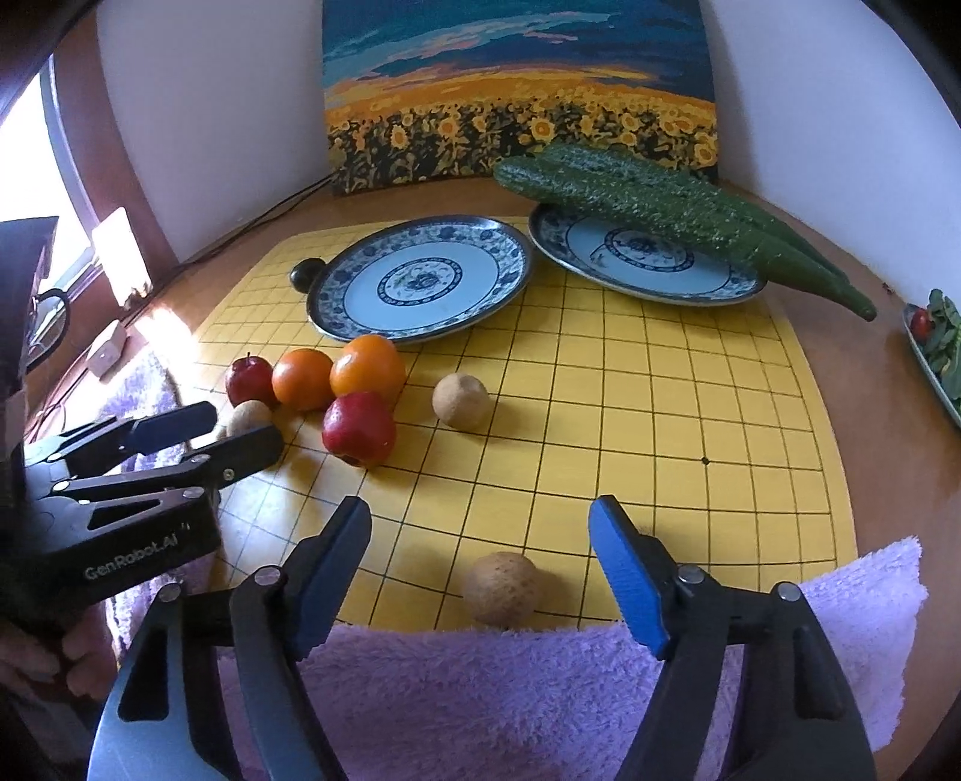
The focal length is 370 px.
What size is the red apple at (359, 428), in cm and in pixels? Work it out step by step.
True size ~ 2.9 cm
Edges: (359, 392), (359, 465)
Size in pixels = 465 - 392 = 73 px
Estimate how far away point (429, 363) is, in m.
0.186
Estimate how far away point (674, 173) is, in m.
0.205
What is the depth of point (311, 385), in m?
0.157
